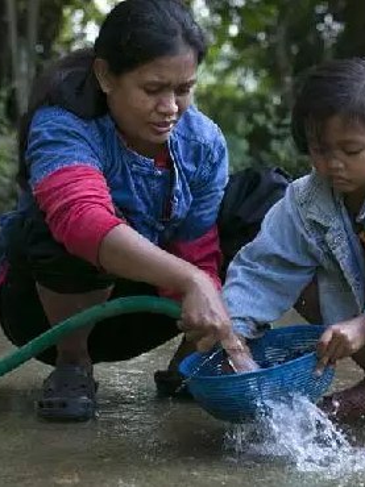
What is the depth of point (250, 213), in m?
2.955
